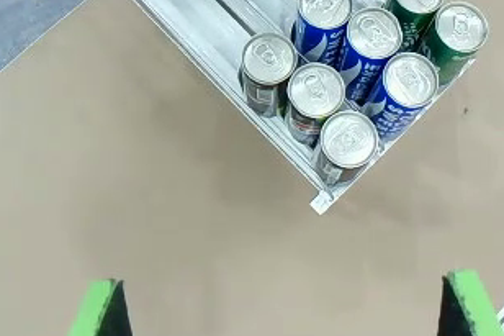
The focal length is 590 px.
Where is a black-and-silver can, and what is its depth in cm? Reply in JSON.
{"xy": [318, 86], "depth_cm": 52.9}
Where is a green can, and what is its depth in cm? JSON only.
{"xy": [459, 31], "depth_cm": 53.3}
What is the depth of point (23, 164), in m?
0.62
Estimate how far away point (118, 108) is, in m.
0.65
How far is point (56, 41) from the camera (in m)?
0.67
